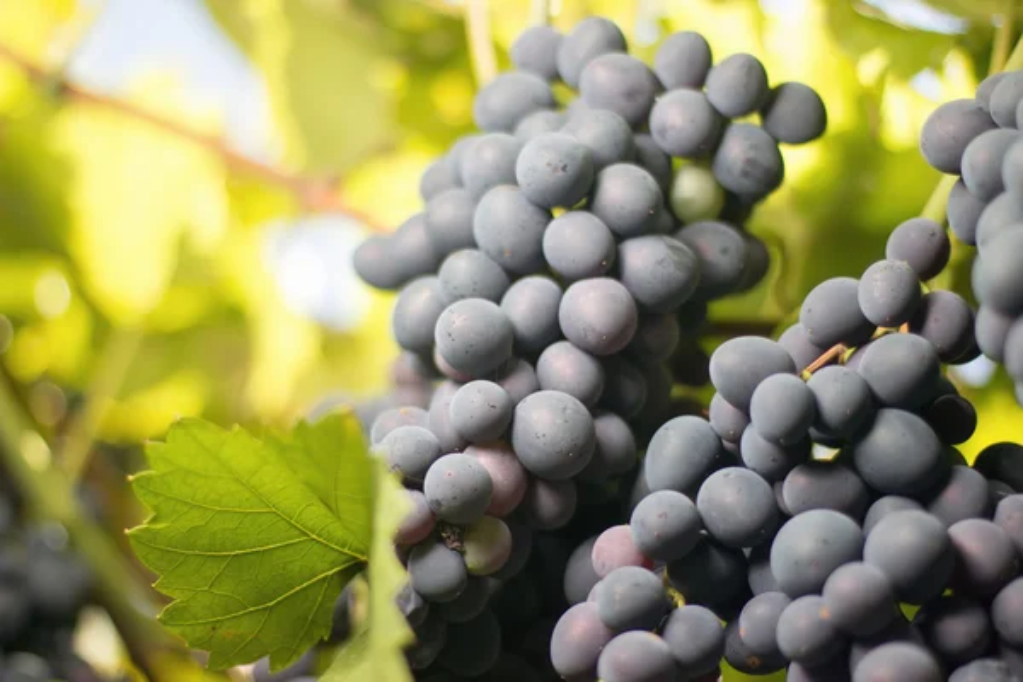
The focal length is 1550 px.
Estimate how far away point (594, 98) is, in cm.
30.6
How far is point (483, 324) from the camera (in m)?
0.276
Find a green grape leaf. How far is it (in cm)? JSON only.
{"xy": [253, 536], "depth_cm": 28.4}
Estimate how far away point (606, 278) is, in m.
0.285
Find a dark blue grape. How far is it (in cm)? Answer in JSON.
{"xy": [814, 549], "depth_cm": 24.5}
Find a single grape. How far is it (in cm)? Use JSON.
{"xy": [899, 454], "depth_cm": 24.9}
